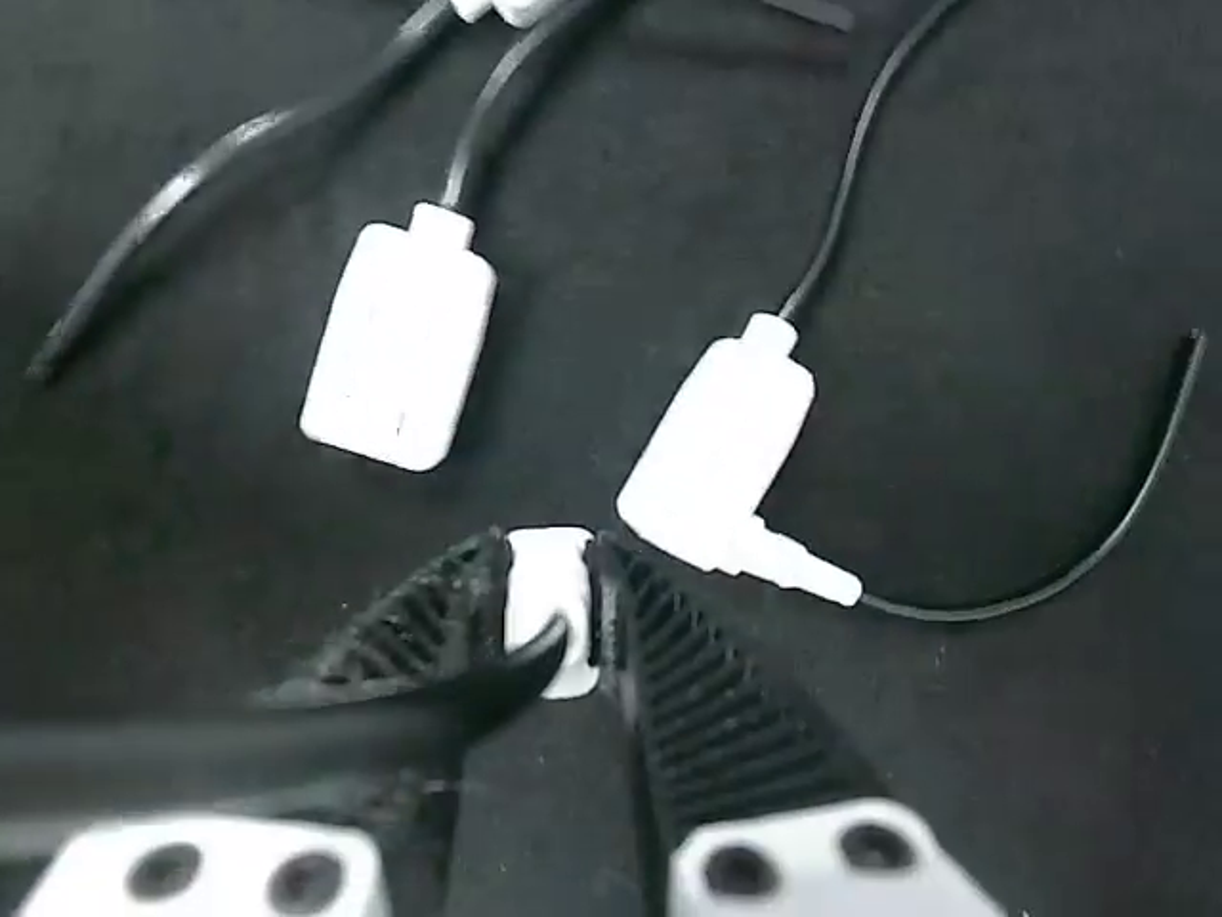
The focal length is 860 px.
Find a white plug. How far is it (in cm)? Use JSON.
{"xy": [401, 344], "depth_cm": 18.3}
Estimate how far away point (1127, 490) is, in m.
0.22
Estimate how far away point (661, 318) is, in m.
0.21
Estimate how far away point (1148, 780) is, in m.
0.22
